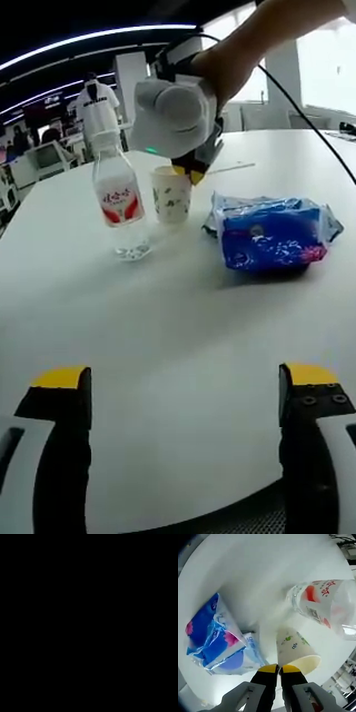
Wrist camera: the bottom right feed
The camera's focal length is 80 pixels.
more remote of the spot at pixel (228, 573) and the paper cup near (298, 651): the spot at pixel (228, 573)
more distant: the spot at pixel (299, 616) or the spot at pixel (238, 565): the spot at pixel (299, 616)
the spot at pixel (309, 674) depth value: 28 cm
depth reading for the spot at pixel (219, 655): 12 cm
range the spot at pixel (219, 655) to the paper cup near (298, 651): 13 cm
